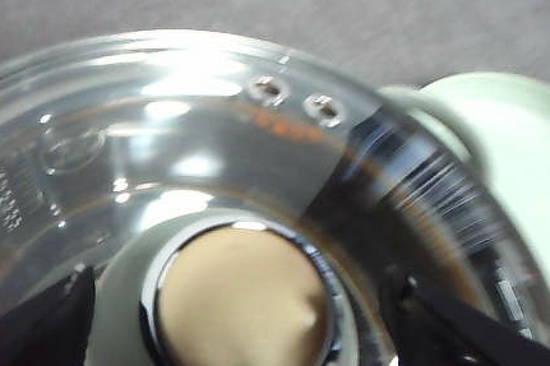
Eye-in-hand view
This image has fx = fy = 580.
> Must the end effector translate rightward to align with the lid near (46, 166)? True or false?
False
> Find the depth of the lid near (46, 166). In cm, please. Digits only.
21.7
